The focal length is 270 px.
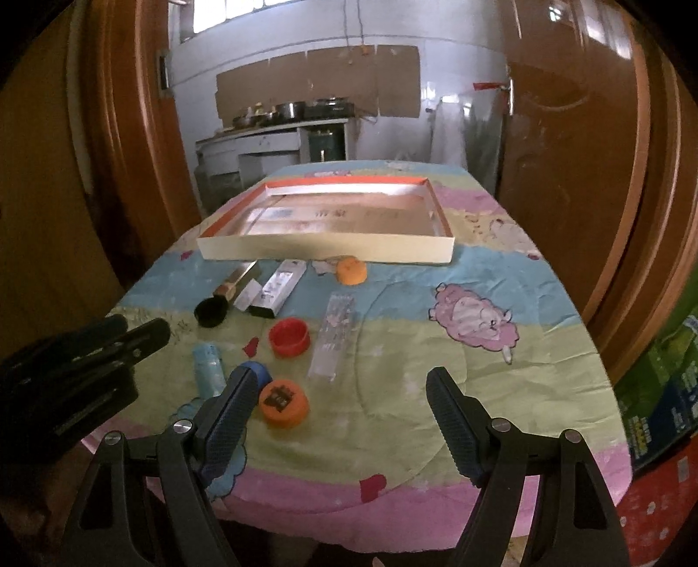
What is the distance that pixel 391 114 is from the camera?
1777mm

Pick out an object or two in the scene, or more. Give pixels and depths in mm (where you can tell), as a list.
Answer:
- red cap (289, 337): 198 mm
- clear packet (334, 340)
- table (480, 349): 184 mm
- black cap (210, 312): 223 mm
- teal tube (207, 369): 176 mm
- shallow cardboard box (323, 251): 282 mm

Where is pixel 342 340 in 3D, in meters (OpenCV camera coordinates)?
(-0.001, 0.030, 0.192)

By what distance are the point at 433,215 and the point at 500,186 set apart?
1024mm

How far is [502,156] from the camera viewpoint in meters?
0.974

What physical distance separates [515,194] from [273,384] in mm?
1119

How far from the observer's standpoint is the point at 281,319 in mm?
226

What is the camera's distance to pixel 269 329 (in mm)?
218

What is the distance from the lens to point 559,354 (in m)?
0.169

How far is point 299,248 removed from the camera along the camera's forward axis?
28.4cm

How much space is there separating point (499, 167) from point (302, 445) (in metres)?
1.388

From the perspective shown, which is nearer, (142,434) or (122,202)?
(142,434)

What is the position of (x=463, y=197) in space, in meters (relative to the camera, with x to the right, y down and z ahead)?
(0.223, -0.189, 0.443)

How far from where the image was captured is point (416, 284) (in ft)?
0.815

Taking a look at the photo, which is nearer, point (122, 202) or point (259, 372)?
point (259, 372)

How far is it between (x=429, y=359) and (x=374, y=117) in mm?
2194

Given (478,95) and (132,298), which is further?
(478,95)

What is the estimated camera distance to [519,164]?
78.9 centimetres
